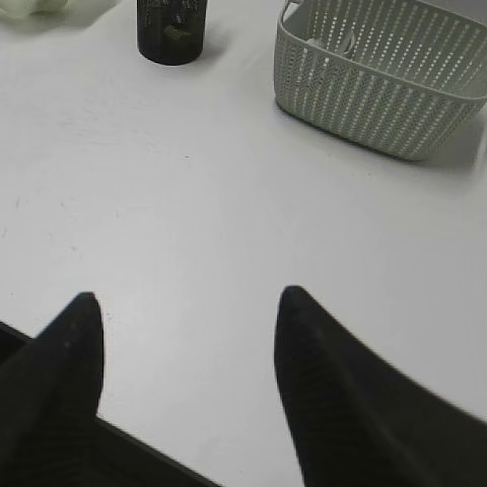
Do I correct left or right to get aligned with the basket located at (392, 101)? Right.
How much reach is still needed along the approach axis to get level with the basket? Roughly is fine. 34 centimetres.
